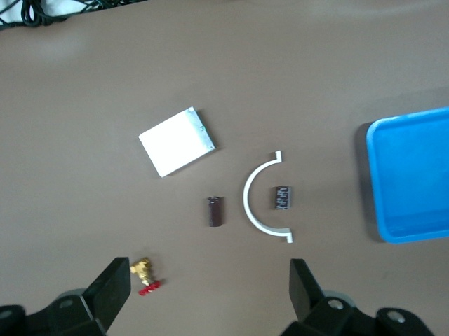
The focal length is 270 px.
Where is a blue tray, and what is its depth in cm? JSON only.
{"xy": [407, 145], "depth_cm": 57.5}
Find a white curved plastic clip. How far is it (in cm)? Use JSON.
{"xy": [281, 232], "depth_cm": 58.5}
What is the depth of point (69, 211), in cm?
62.4
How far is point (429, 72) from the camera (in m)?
0.563
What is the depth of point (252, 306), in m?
0.622
